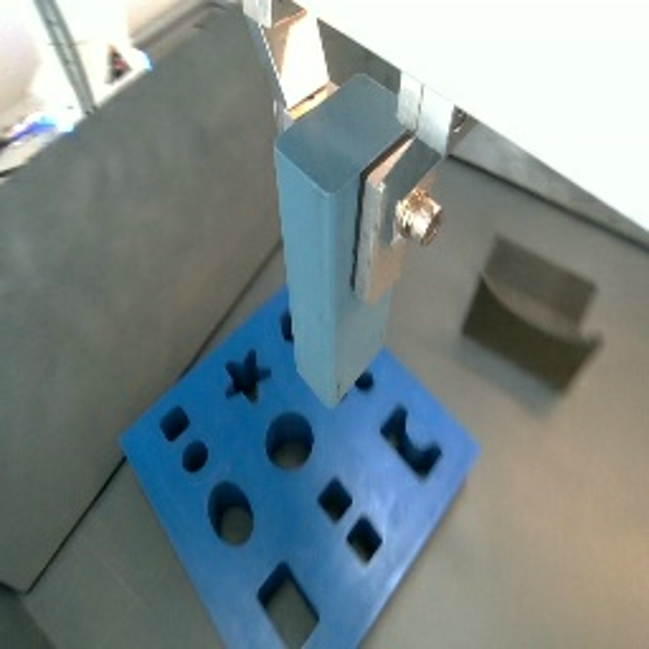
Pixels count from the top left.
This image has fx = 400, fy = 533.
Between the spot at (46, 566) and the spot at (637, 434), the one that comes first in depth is the spot at (46, 566).
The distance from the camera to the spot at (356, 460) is 340 millimeters.
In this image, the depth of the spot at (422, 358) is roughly 447 millimeters.
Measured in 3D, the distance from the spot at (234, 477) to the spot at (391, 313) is 239 millimeters.
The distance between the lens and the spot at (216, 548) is 307 millimeters.
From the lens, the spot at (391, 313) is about 477 millimeters away.
